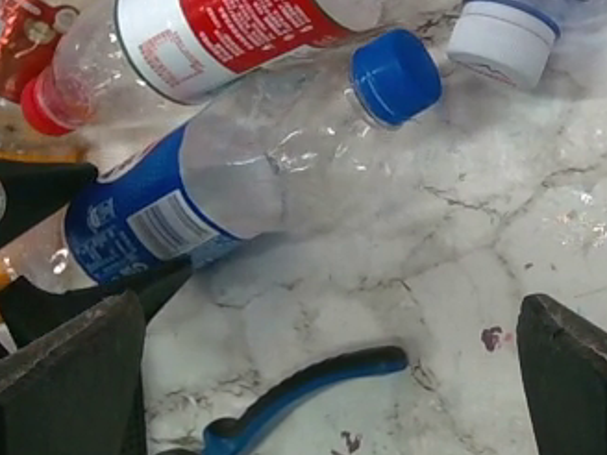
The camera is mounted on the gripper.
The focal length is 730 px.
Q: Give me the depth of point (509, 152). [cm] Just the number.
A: 25.8
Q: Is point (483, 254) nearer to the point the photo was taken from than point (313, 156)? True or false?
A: true
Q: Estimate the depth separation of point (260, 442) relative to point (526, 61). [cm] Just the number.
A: 11.0
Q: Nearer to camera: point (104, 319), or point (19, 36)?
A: point (104, 319)
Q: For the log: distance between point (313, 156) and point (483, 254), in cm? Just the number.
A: 8.9
